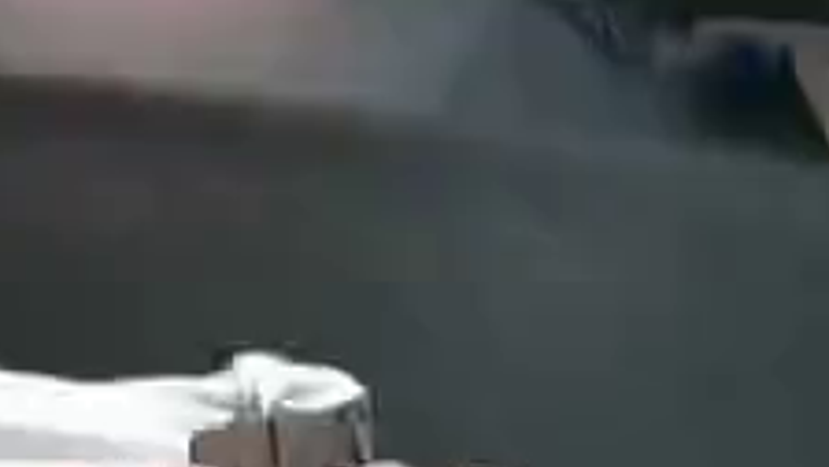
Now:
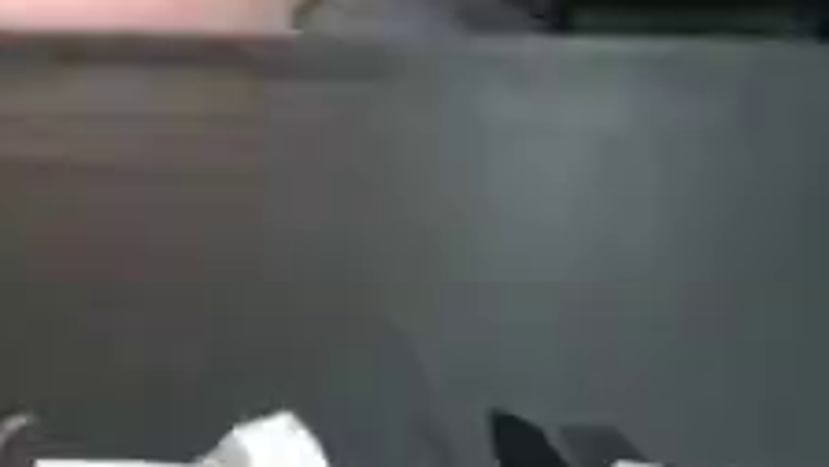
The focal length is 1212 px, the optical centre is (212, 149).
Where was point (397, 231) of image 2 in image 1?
[374, 412]
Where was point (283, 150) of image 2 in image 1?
[253, 275]
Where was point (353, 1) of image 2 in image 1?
out of view
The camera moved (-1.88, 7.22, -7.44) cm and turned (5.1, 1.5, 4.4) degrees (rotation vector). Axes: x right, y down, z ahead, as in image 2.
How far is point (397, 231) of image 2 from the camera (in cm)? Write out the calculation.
Same point in image 1: (374, 412)
Lens distortion: small
With the camera's turn undone = (374, 412) rotated by (-5.1, -1.5, -4.4) degrees = (369, 514)
Shift in y = 514 - 231 = 283 px
Pixels from centre = 514 - 149 = 365 px
Depth = (focal length × move down - pixels from centre × move ahead) / shift = (1212 × 7.22 - 365 × (-7.44)) / 283 = (8750.64 - (-2715.6)) / 283 = 11466.24 / 283 = 40.5 cm
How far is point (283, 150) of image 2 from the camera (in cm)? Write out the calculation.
Same point in image 1: (253, 275)
Lens distortion: small
With the camera's turn undone = (253, 275) rotated by (-5.1, -1.5, -4.4) degrees = (235, 383)
Shift in y = 383 - 150 = 233 px
Pixels from centre = 383 - 149 = 234 px
Depth = (focal length × move down - pixels from centre × move ahead) / shift = (1212 × 7.22 - 234 × (-7.44)) / 233 = (8750.64 - (-1740.96)) / 233 = 10491.6 / 233 = 45.0 cm
